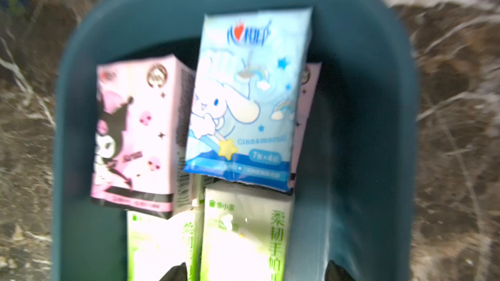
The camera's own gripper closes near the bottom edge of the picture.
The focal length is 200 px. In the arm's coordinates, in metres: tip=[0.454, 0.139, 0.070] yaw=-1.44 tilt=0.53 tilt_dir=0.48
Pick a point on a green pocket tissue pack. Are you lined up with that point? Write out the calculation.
Green pocket tissue pack: at (247, 213)
Where the gripper would land: (262, 253)
Error right in the image: about -0.008 m
Error up in the image: about 0.021 m
Image right, in the arm's axes = (cos(yaw), sin(yaw)) = (cos(-1.44), sin(-1.44)) = (0.130, -0.991)
Image up, in the arm's axes = (-sin(yaw), cos(yaw)) = (0.991, 0.130)
Move = error right * image right + error up * image up = -0.008 * (0.130, -0.991) + 0.021 * (0.991, 0.130) = (0.020, 0.011) m
Goal = tip + move = (0.454, 0.139) + (0.020, 0.011) = (0.474, 0.150) m
Length of the move = sqrt(0.020^2 + 0.011^2) = 0.023 m
Lined up (within 0.02 m)? 0.023 >= 0.02, so no
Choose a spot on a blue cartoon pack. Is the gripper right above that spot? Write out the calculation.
Blue cartoon pack: at (253, 46)
Where the gripper would land: (262, 253)
Error right in the image: about 0.000 m
Error up in the image: about 0.098 m
Image right, in the arm's axes = (cos(yaw), sin(yaw)) = (cos(-1.44), sin(-1.44)) = (0.130, -0.991)
Image up, in the arm's axes = (-sin(yaw), cos(yaw)) = (0.991, 0.130)
Move = error right * image right + error up * image up = 0.000 * (0.130, -0.991) + 0.098 * (0.991, 0.130) = (0.097, 0.013) m
Goal = tip + move = (0.454, 0.139) + (0.097, 0.013) = (0.551, 0.152) m
Length of the move = sqrt(0.097^2 + 0.013^2) = 0.098 m
Lined up (within 0.02 m)? 0.098 >= 0.02, so no
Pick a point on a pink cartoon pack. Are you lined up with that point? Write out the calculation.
Pink cartoon pack: at (141, 181)
Where the gripper would land: (262, 253)
Error right in the image: about -0.056 m
Error up in the image: about 0.040 m
Image right, in the arm's axes = (cos(yaw), sin(yaw)) = (cos(-1.44), sin(-1.44)) = (0.130, -0.991)
Image up, in the arm's axes = (-sin(yaw), cos(yaw)) = (0.991, 0.130)
Move = error right * image right + error up * image up = -0.056 * (0.130, -0.991) + 0.040 * (0.991, 0.130) = (0.032, 0.061) m
Goal = tip + move = (0.454, 0.139) + (0.032, 0.061) = (0.486, 0.200) m
Length of the move = sqrt(0.032^2 + 0.061^2) = 0.069 m
Lined up (within 0.02 m)? 0.069 >= 0.02, so no
